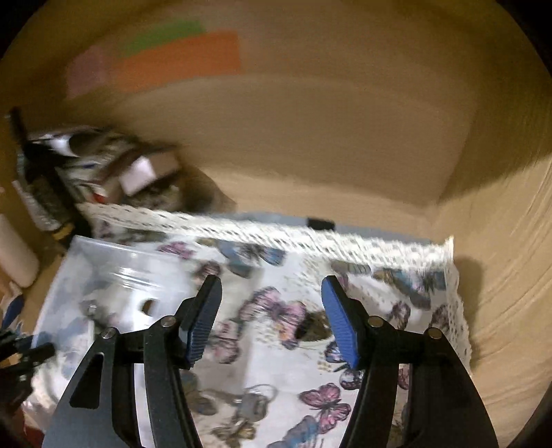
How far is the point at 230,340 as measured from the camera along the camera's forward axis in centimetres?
19.8

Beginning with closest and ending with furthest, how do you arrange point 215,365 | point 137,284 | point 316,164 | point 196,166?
point 215,365 → point 137,284 → point 316,164 → point 196,166

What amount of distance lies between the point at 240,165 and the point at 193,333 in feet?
0.900

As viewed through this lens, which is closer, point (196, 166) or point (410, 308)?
point (410, 308)

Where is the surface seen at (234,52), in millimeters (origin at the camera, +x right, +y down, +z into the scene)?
(-44, -209, 185)

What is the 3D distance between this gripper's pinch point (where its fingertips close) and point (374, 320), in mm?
70

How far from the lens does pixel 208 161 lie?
31.1cm

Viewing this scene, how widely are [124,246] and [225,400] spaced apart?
18.6cm

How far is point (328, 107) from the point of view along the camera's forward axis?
8.68 inches

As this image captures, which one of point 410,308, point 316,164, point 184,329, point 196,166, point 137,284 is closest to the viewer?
point 184,329

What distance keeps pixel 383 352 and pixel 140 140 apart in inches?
15.88

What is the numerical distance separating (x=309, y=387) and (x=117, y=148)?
0.403 m

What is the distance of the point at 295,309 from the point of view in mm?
224

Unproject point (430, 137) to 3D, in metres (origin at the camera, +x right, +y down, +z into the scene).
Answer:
(0.212, -0.122, 0.204)

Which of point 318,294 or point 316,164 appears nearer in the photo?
point 318,294

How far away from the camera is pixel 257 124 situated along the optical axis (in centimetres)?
25.6

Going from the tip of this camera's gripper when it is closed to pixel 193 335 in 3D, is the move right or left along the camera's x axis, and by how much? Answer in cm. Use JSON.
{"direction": "left", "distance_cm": 3.0}

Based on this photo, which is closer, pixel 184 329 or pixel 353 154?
pixel 184 329

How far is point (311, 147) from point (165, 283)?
0.845 feet

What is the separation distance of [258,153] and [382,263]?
0.227 m

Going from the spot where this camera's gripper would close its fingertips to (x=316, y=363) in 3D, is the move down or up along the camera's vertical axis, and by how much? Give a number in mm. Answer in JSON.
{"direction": "down", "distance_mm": 101}

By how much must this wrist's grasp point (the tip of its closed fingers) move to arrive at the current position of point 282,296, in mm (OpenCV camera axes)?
(11, 41, 106)

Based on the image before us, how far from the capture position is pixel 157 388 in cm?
4.1

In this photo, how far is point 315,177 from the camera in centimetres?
29.8

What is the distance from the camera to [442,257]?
227 mm

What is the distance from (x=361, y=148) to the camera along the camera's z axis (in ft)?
0.820

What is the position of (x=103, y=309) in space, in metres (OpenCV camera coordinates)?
(-0.220, 0.106, 0.201)
